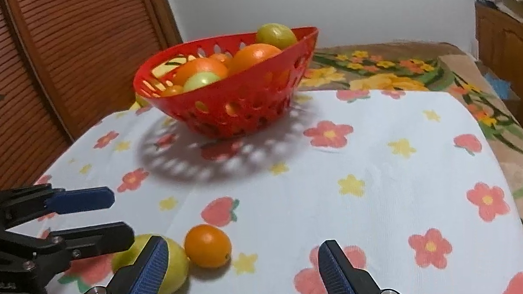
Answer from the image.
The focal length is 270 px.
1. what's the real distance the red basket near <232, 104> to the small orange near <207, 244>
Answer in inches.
5.6 inches
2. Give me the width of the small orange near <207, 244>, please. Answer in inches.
1.4 inches
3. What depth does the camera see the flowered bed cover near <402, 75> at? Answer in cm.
89.7 centimeters
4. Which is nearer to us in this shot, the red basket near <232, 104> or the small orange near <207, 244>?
the small orange
